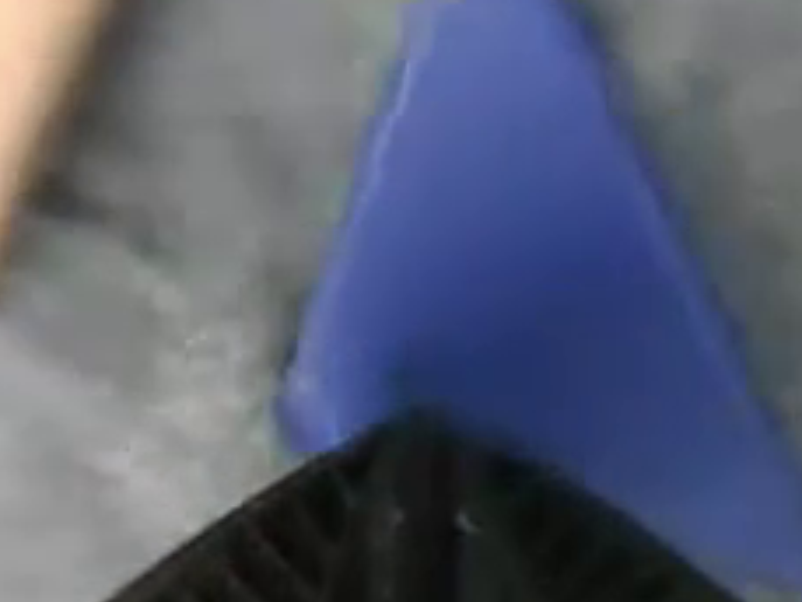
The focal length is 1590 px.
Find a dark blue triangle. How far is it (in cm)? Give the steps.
Position in the image: (541, 267)
Endpoints: (277, 403), (679, 212)
Size in the image = √((679 − 277)² + (403 − 212)²) = 445 px
Real size ≈ 3.5 cm
Depth = focal length × real size ÷ size in the image = 1590 × 3.5 ÷ 445 = 12.5 cm
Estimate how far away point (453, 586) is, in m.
0.118
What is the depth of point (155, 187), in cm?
12.0
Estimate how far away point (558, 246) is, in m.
0.120
